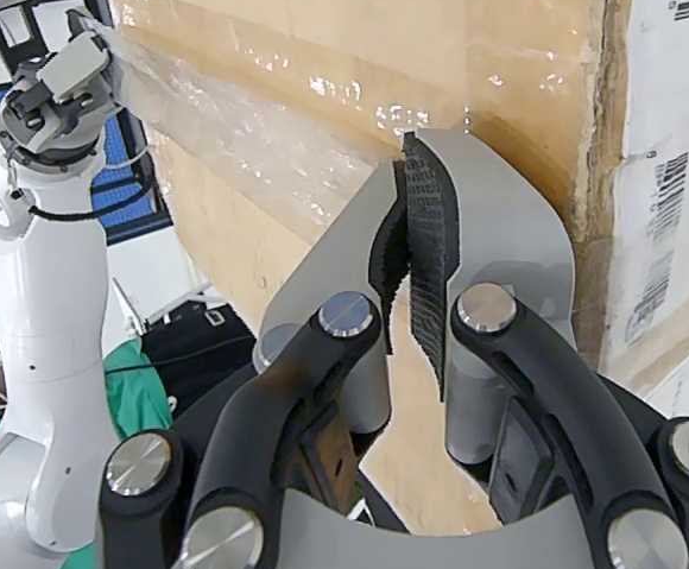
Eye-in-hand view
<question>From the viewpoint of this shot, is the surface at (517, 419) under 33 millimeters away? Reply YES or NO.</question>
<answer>NO</answer>
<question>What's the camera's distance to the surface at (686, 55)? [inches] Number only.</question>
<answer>3.0</answer>
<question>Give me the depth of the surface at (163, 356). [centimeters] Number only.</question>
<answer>100.7</answer>
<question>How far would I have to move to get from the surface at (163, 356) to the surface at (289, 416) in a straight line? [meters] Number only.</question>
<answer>0.972</answer>
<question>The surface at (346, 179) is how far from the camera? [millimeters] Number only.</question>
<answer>155</answer>
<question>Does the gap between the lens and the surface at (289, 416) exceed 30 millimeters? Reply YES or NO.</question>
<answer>YES</answer>
